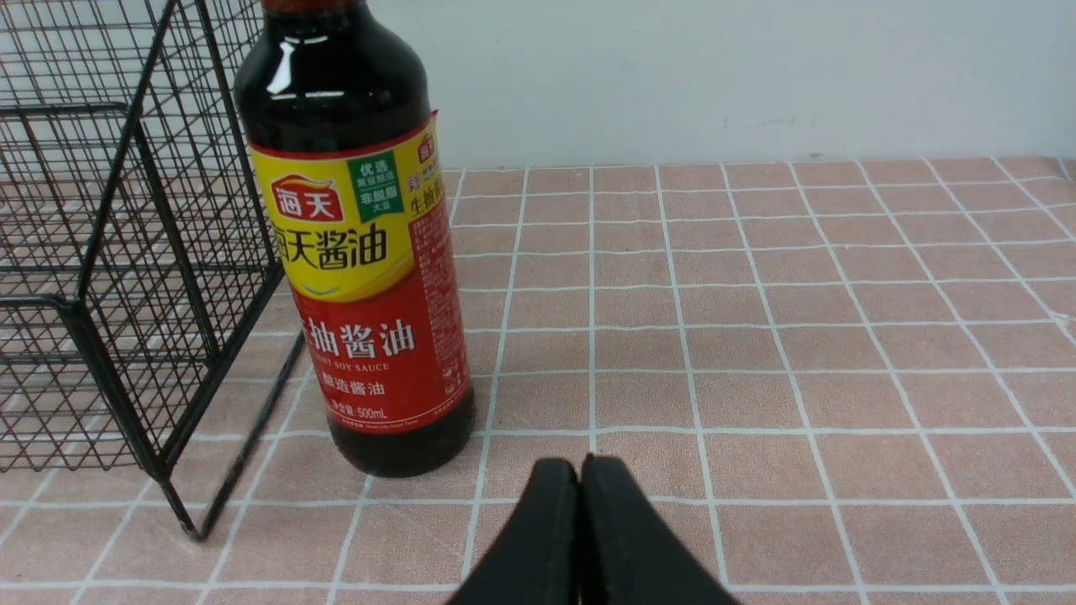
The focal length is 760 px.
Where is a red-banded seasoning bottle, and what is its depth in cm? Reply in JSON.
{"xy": [338, 116], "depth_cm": 23.9}
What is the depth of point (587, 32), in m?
0.54
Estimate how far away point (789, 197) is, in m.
0.53
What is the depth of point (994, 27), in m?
0.52
